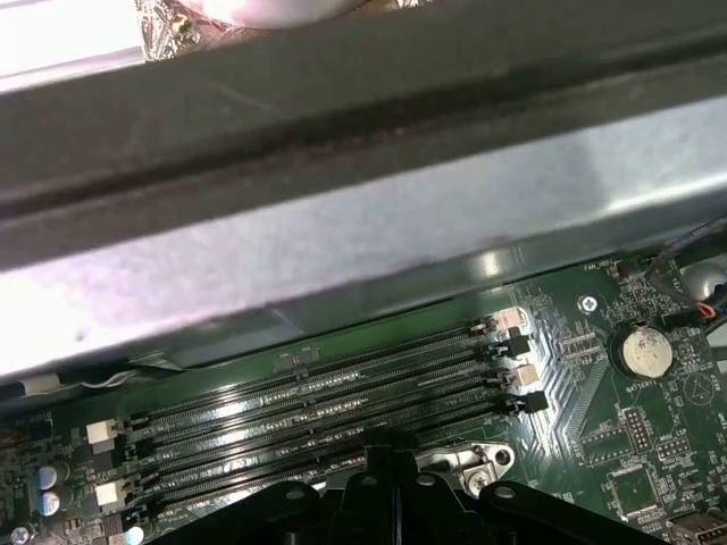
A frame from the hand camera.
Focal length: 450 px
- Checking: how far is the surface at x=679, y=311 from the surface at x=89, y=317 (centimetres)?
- Best guess: 21.6 cm.
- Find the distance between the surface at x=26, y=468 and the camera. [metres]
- The depth is 0.168 m.
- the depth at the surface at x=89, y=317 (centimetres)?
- Roughly 2.9 cm.
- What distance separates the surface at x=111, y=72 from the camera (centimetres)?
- The surface at x=111, y=72 sits about 3.0 cm away.
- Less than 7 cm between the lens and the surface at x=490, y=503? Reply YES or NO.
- NO.
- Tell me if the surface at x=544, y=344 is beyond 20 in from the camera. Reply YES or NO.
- NO.
